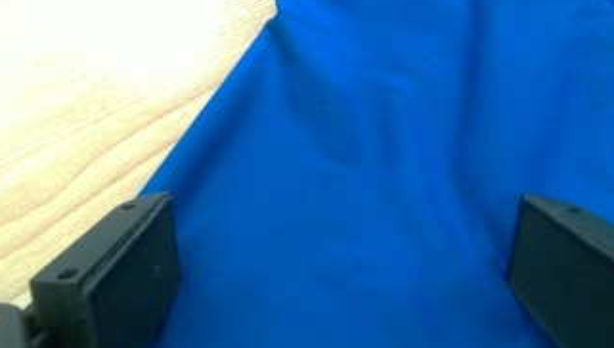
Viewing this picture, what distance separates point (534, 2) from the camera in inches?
5.47

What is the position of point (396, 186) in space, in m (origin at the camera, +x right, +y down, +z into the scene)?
(0.021, 0.003, 0.099)

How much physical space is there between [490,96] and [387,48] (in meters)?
0.034

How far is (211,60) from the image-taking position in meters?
0.143

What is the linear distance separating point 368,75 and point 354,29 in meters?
0.023

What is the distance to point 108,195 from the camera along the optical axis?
0.379 ft

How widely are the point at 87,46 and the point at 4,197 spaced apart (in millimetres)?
61

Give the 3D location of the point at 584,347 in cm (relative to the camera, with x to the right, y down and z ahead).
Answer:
(4.6, 2.9, 6.8)

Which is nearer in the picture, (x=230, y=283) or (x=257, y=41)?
(x=230, y=283)

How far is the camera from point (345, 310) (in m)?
0.085

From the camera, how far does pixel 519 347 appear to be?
0.081m

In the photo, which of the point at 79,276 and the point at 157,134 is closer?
the point at 79,276

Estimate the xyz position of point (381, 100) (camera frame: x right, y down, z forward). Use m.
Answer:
(0.020, -0.020, 0.113)

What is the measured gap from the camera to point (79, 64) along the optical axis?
14.3 centimetres

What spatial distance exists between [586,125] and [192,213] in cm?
10.3

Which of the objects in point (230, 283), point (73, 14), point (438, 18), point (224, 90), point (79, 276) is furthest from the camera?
point (73, 14)

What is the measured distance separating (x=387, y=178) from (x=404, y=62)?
0.141 ft

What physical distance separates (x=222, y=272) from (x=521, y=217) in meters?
0.064

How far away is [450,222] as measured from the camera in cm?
9.5

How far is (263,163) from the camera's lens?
103mm

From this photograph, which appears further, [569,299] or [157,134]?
[157,134]

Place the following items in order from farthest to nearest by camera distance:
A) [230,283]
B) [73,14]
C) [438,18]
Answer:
[73,14], [438,18], [230,283]

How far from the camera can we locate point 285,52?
0.416 feet
